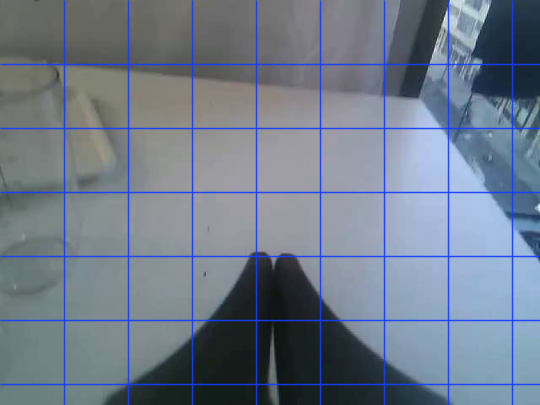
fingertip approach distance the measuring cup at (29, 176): 157 mm
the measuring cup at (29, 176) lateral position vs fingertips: left: 154 mm
